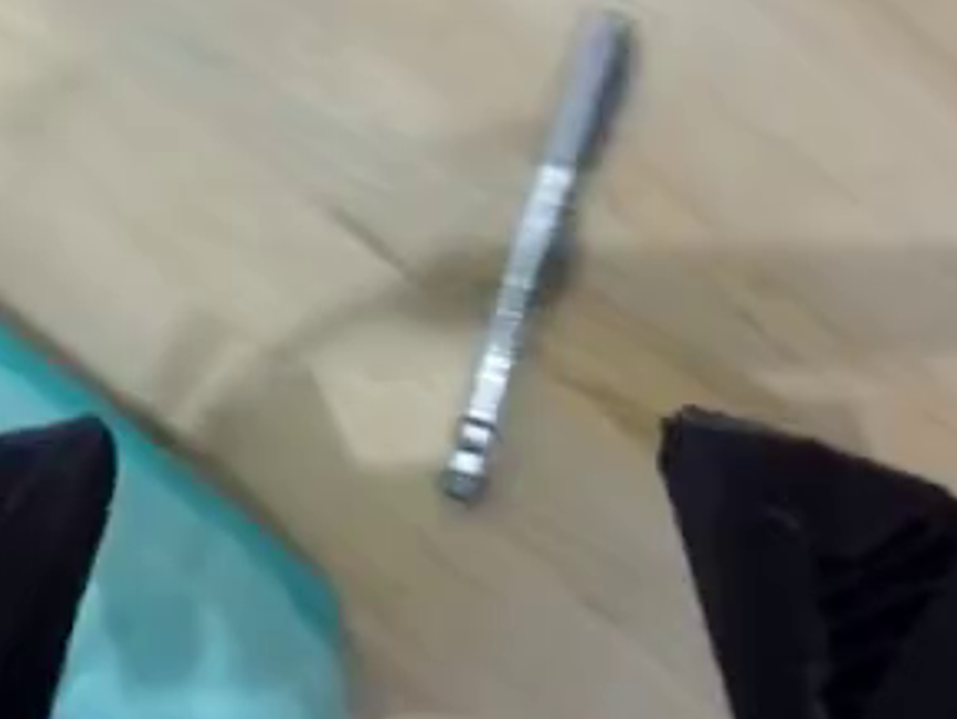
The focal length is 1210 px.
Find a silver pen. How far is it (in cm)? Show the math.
Position in the image: (538, 253)
Endpoints: (462, 497), (615, 10)
Span in pixels = √((615 - 462)² + (497 - 10)²) = 510 px
Physical span ≈ 14.3 cm
Depth = focal length · physical span / span in pixels = 1210 · 14.3 / 510 = 33.9 cm
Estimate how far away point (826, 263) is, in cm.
34.4
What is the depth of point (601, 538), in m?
0.351
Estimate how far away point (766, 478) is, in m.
0.144
